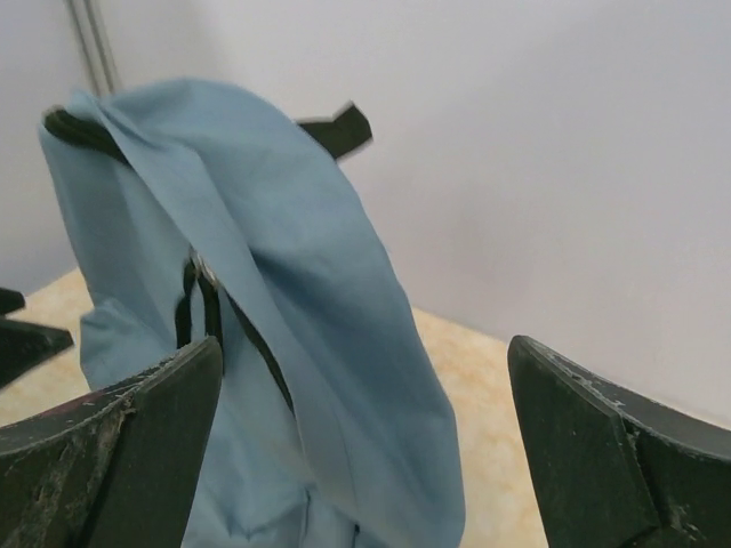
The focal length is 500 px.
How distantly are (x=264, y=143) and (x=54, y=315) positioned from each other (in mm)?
611

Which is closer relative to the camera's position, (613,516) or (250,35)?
(613,516)

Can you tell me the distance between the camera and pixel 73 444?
0.247 ft

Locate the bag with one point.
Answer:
[282, 297]

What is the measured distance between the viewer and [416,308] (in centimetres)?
72.9

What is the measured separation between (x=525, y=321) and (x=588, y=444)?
0.58m

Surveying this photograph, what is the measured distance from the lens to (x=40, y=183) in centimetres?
74.3

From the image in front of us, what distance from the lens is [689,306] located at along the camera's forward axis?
1.742 ft

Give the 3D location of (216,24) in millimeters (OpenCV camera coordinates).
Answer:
(-189, -317, 631)

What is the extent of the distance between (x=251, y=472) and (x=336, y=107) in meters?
0.46

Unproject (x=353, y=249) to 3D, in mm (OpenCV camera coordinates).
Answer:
(-5, -10, 206)

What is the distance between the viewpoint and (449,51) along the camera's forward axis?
51.2 cm

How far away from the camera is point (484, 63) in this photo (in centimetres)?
50.1

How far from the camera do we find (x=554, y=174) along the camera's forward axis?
0.53m

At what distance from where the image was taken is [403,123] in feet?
1.91

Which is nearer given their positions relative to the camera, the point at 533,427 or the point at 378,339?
the point at 533,427

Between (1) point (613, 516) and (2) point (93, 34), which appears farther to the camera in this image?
(2) point (93, 34)

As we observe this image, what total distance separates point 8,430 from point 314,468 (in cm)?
13.2
